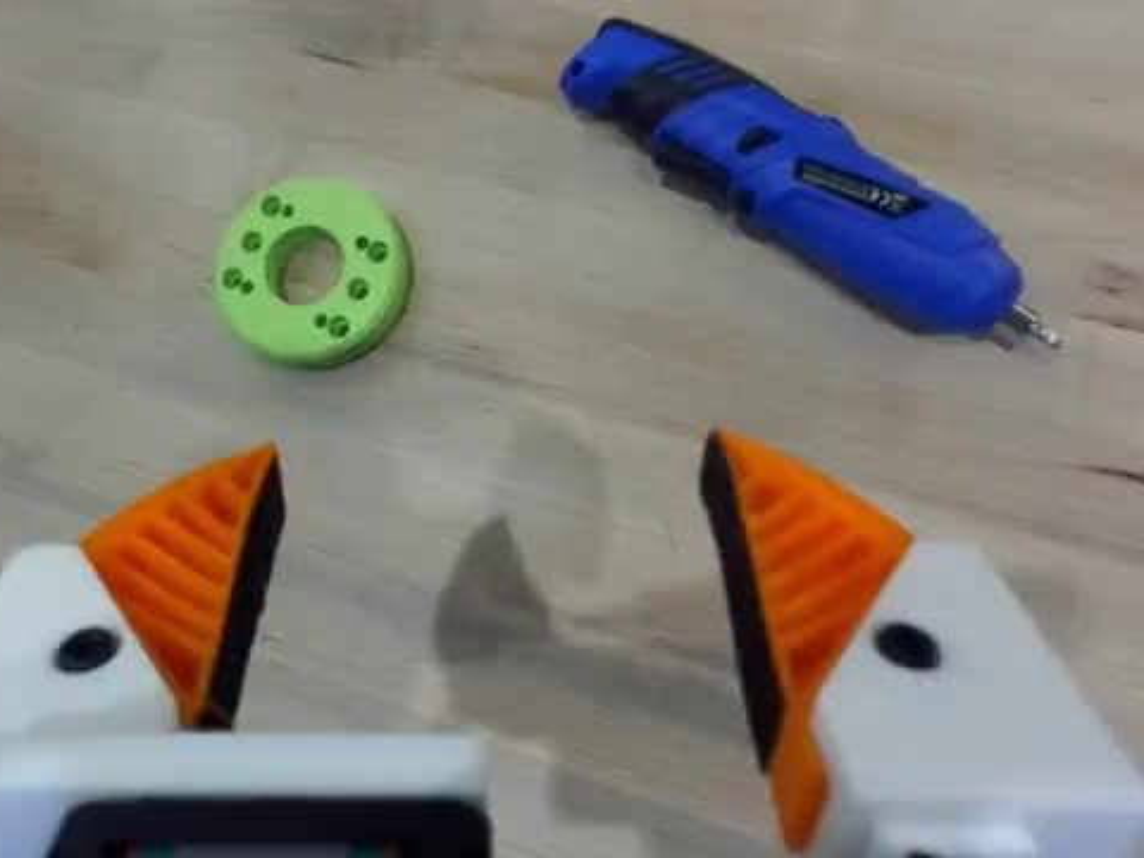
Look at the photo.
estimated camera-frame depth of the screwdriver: 35.2 cm
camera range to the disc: 41.7 cm
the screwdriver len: 23.6 cm
